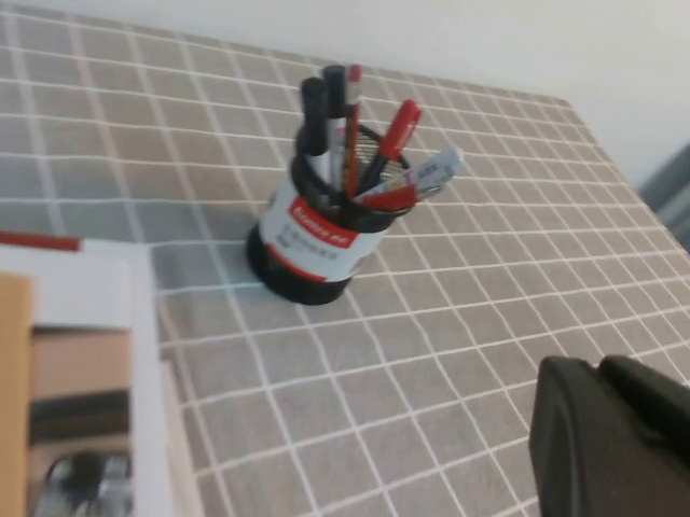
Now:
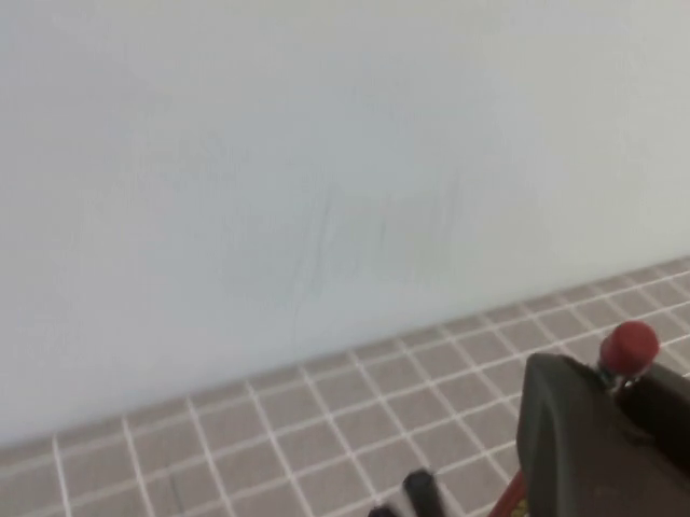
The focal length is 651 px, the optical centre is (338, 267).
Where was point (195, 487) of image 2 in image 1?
[117, 86]
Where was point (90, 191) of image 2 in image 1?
out of view
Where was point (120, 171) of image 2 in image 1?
out of view
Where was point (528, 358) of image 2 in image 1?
[398, 104]
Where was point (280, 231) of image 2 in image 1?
out of view
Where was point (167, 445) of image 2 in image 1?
[94, 51]
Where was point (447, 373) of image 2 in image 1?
hidden
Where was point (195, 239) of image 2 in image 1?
out of view
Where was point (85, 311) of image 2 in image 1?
out of view
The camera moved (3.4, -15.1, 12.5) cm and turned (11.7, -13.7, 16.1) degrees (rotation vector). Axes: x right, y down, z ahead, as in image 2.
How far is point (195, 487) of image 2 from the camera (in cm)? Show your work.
In image 1: (117, 86)
Lens distortion: small
Corrected for the turn = (117, 86) rotated by (-11.7, 13.7, -16.1) degrees = (263, 270)
Parallax in y = 270 - 487 = -217 px
Pixels from centre = 270 - 267 = 3 px
Depth = (focal length · move down - pixels from centre · move ahead) / parallax = (651 · (-15.1) - 3 · 12.5) / (-217) = (-9830.1 - 37.5) / (-217) = -9867.6 / (-217) = 45.5 cm
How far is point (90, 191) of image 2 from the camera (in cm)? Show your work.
In image 1: out of view, so can't triangulate
Depth ≈ 39.6 cm
